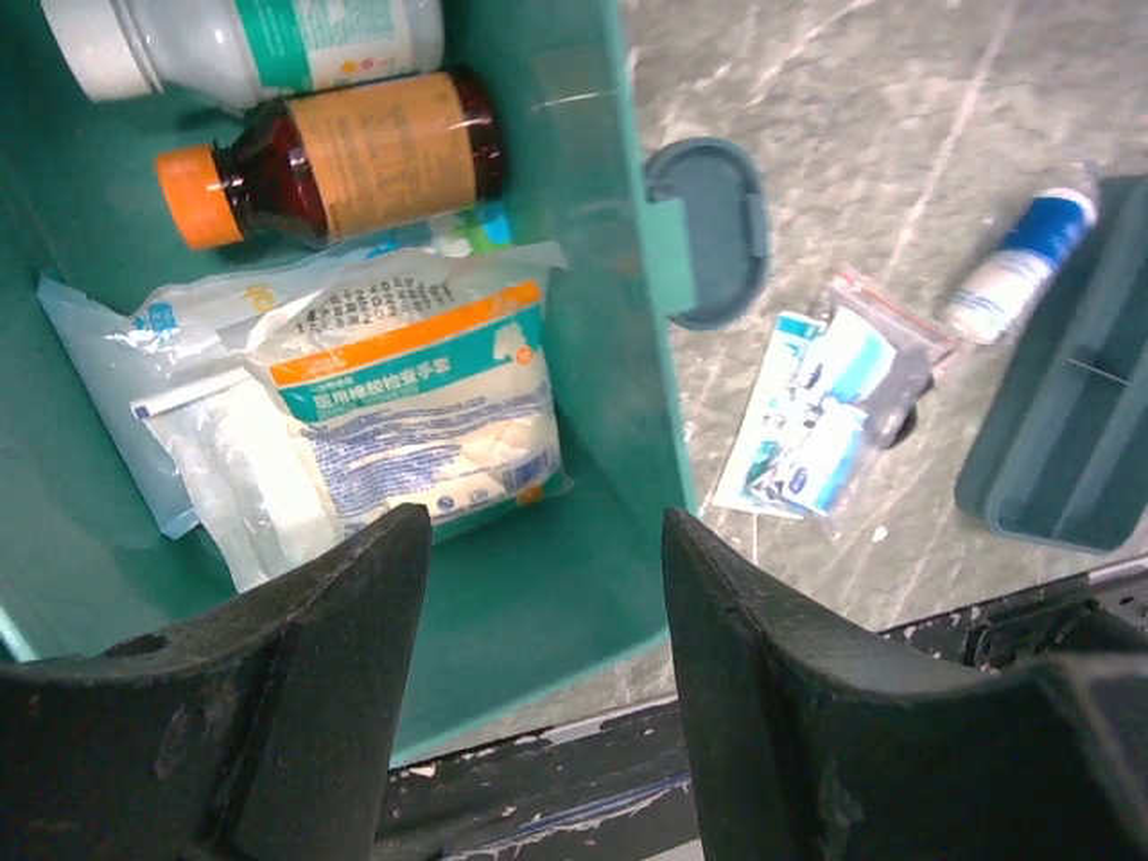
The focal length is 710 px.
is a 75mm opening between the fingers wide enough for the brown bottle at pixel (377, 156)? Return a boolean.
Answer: True
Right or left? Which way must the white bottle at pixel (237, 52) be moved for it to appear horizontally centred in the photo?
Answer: right
